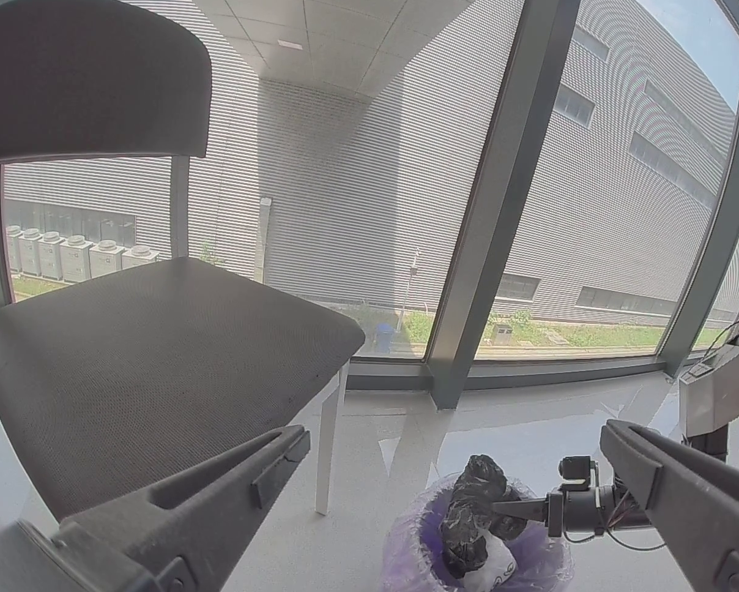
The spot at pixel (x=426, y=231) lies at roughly 85 cm from the camera.
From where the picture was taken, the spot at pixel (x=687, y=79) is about 69 cm away.
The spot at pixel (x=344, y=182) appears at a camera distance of 77 cm.
